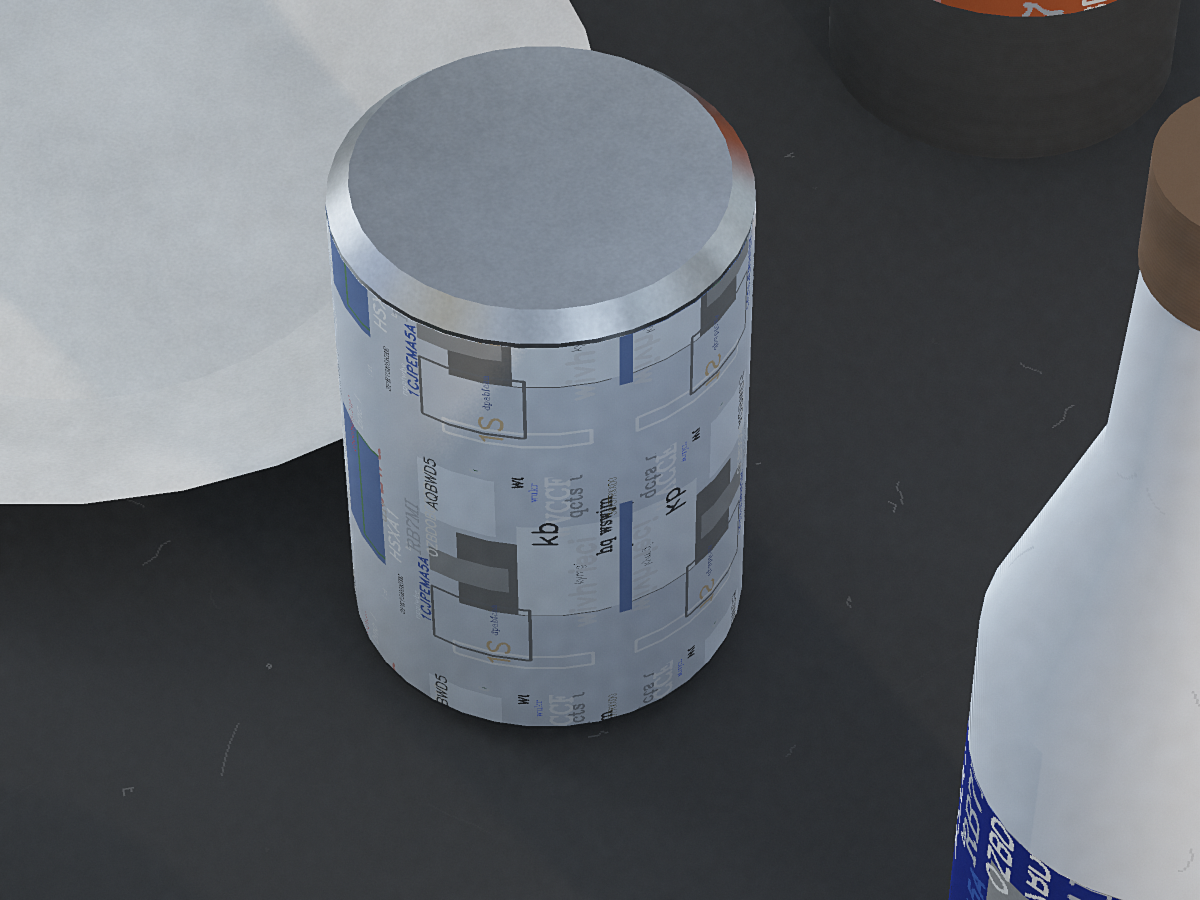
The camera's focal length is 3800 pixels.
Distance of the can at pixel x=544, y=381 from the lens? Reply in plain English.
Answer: Depth: 63.4 cm.
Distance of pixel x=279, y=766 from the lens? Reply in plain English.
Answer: The depth is 70.2 cm.
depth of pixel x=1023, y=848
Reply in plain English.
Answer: Estimated at 54.7 cm.
